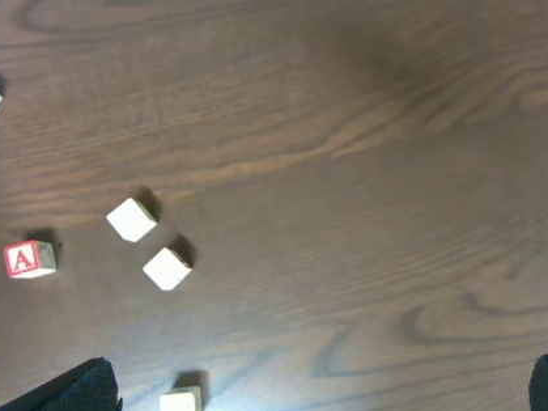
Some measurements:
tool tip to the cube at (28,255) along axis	29.0 centimeters
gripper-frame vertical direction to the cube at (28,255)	down
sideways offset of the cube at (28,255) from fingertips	28.3 centimeters left
